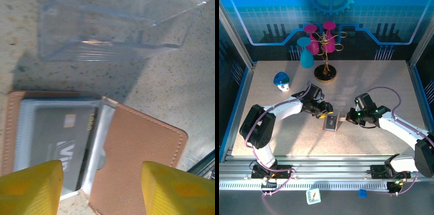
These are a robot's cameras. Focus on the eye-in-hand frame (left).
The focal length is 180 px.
the grey card near column 60, row 137 ahead of fingertips along the tool axis: 0.058 m
the open brown wallet near column 136, row 151 ahead of fingertips along the tool axis: 0.051 m
the grey card near column 60, row 137 sideways correction: 0.036 m left
